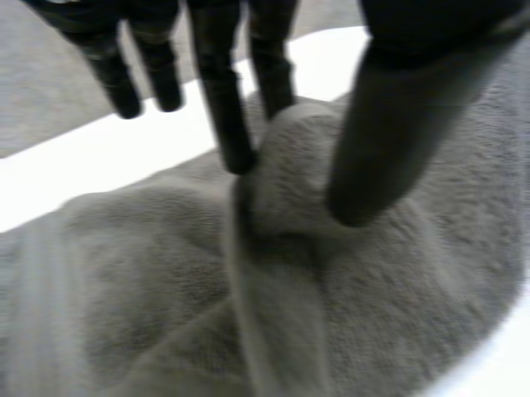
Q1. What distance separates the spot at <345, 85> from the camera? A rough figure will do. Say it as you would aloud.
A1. Fifty-five centimetres

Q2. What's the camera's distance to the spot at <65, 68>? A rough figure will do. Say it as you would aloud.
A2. Fifty-five centimetres

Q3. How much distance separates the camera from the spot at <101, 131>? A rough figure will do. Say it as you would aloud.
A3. Fifty-four centimetres

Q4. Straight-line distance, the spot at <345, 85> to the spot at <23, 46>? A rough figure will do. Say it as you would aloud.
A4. Fifty-two centimetres

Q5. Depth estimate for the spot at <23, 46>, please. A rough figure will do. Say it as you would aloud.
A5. Fifty-one centimetres

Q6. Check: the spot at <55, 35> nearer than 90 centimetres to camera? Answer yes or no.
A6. Yes

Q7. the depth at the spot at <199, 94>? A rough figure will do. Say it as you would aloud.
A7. Sixty-one centimetres

